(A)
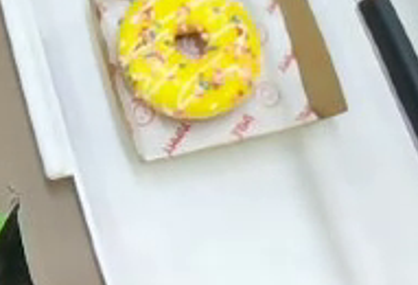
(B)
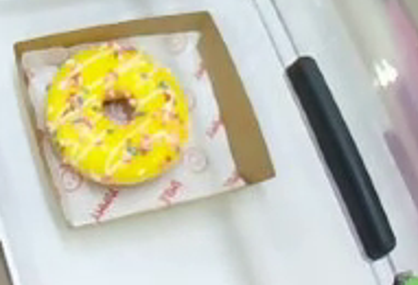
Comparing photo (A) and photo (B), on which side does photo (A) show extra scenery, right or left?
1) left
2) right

1) left

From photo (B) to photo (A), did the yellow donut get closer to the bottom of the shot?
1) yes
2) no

2) no

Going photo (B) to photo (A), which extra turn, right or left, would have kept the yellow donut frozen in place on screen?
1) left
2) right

2) right

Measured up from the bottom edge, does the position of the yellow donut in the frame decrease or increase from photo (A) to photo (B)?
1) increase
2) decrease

2) decrease

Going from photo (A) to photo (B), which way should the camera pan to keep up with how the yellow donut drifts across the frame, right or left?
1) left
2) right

1) left

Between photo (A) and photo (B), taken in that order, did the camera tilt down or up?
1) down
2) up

2) up

